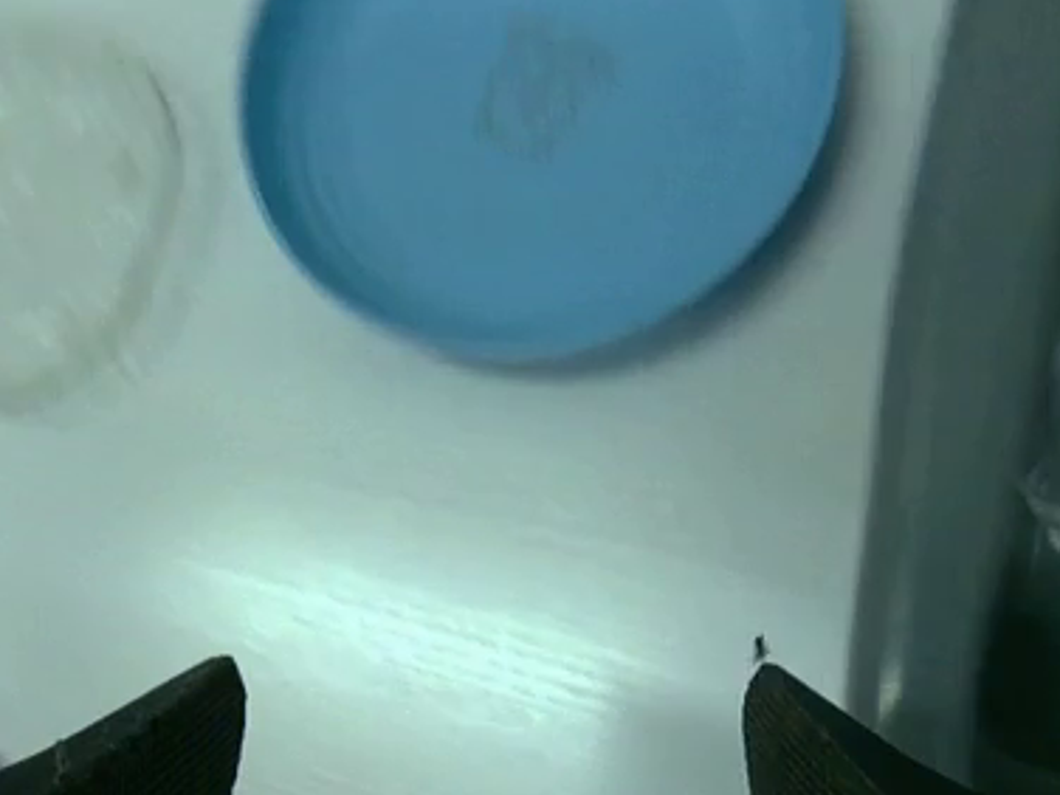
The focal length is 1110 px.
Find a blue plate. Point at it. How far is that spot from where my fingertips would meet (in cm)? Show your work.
Where the fingertips would meet: at (489, 687), depth ≈ 14.9 cm
Blue plate: at (542, 100), depth ≈ 39.4 cm
Forward = object depth − fingertip depth = 39.4 − 14.9 = 24.5 cm
Right of the fingertips ≈ 0.9 cm
Down from the fingertips ≈ -17.8 cm
Total distance = √(forward² + right² + down²) = √(24.5² + 0.9² + (-17.8)²) = 30.3 cm
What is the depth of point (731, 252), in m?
0.37
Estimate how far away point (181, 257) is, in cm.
41.7
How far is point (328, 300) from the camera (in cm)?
40.2
